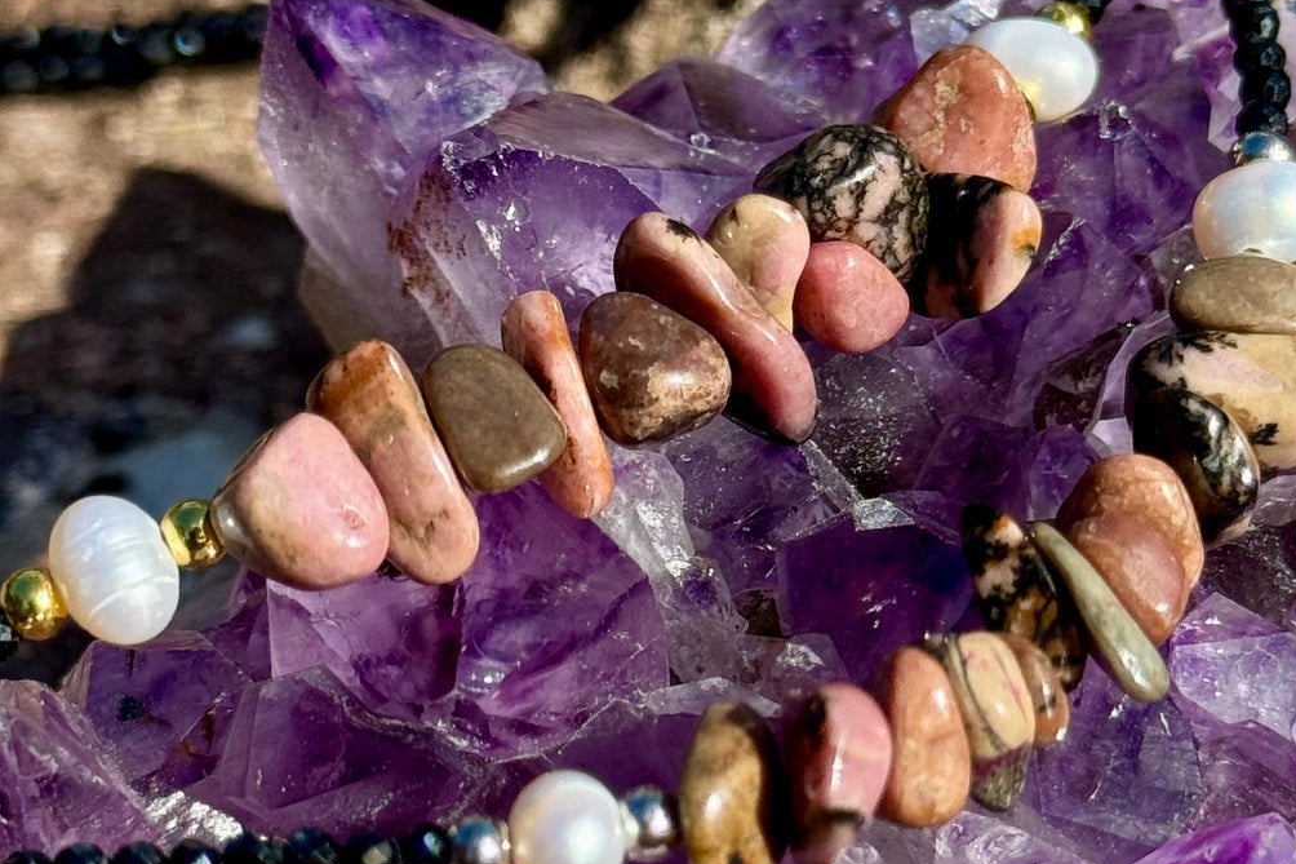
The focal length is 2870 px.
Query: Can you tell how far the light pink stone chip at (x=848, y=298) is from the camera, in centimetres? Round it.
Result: around 14 cm
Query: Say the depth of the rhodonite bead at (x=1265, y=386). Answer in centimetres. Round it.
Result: around 14 cm
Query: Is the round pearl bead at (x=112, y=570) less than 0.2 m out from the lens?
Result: yes
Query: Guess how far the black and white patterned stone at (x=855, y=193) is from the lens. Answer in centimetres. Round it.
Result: around 14 cm
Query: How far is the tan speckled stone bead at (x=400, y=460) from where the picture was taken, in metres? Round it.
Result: around 0.13 m
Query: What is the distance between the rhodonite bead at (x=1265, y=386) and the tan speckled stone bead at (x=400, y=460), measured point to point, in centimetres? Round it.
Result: around 4 cm
